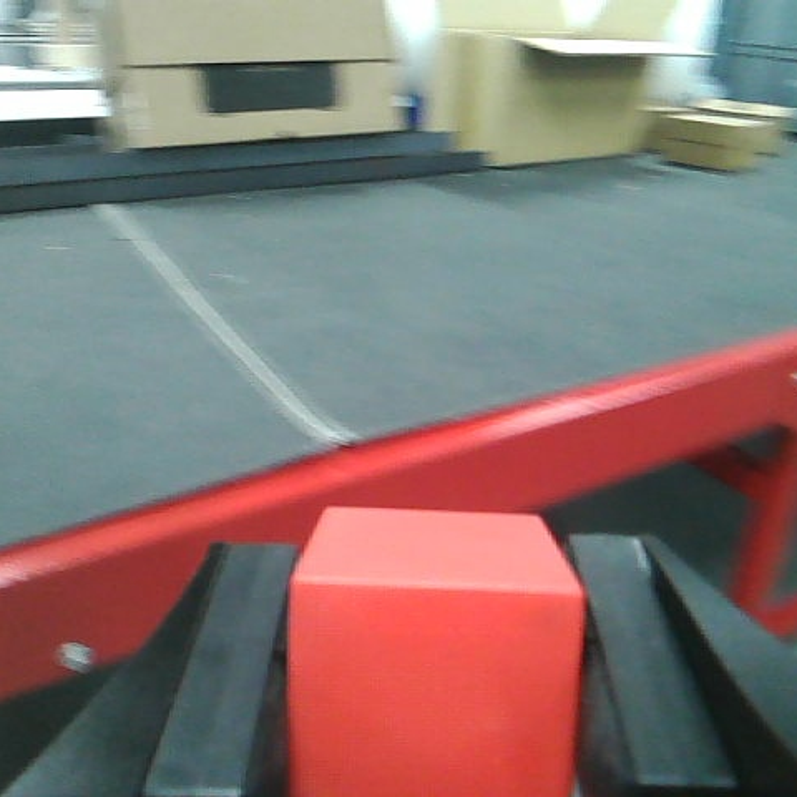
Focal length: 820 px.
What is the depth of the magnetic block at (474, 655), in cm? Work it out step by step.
True size ~ 3.4 cm
Endpoints: (288, 651), (582, 658)
Size in the image = sqrt((582 - 288)**2 + (658 - 651)**2) = 294 px
Distance = focal length * true size / size in the image = 820 * 3.4 / 294 = 9.5 cm
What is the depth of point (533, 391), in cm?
77.8
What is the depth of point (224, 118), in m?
1.414
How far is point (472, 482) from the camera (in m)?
0.702
